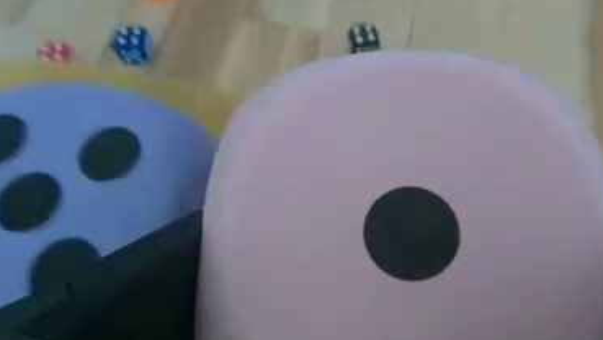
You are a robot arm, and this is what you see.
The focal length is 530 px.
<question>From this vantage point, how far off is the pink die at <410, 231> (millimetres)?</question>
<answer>90</answer>
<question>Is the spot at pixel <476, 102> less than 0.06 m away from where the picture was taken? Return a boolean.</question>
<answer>False</answer>
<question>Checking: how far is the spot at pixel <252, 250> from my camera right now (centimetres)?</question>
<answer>9.1</answer>
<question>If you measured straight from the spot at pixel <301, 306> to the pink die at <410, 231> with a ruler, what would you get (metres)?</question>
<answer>0.022</answer>
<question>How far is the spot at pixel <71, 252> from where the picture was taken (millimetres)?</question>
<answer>141</answer>
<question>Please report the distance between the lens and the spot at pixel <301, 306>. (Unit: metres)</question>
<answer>0.088</answer>
